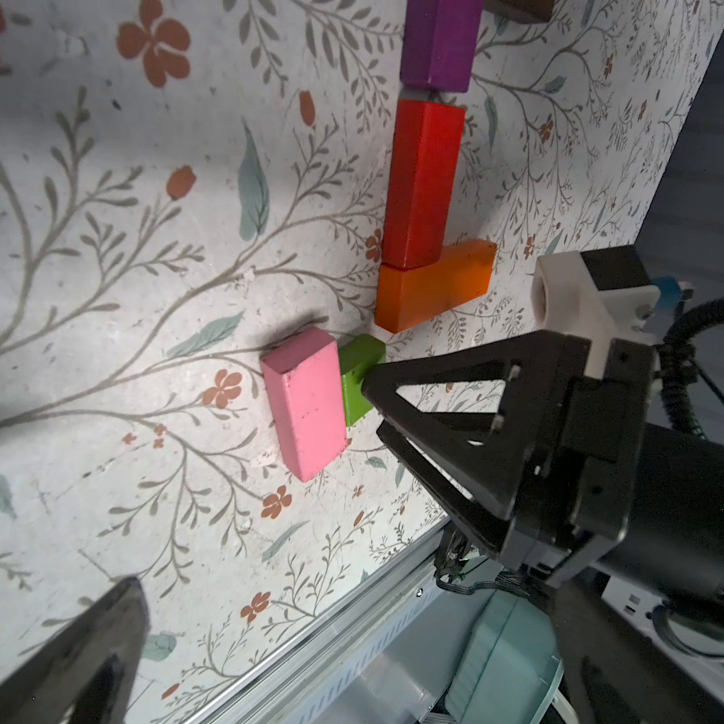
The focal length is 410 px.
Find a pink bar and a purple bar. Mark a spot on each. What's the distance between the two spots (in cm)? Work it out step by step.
Pink bar: at (303, 378), depth ≈ 15.5 cm
Purple bar: at (442, 26), depth ≈ 14.2 cm
Difference in the image plane ≈ 12.4 cm
Depth difference = 15.5 - 14.2 = 1.3 cm
Straight-line distance = sqrt(difference in the image plane^2 + depth difference^2) = sqrt(12.4^2 + 1.3^2) = 12.5 cm
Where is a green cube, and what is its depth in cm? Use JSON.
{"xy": [364, 353], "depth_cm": 18.5}
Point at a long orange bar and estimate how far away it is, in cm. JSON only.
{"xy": [421, 292], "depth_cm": 19.4}
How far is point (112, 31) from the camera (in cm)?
9.1
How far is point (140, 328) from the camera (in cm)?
12.0
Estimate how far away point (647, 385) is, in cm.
12.3
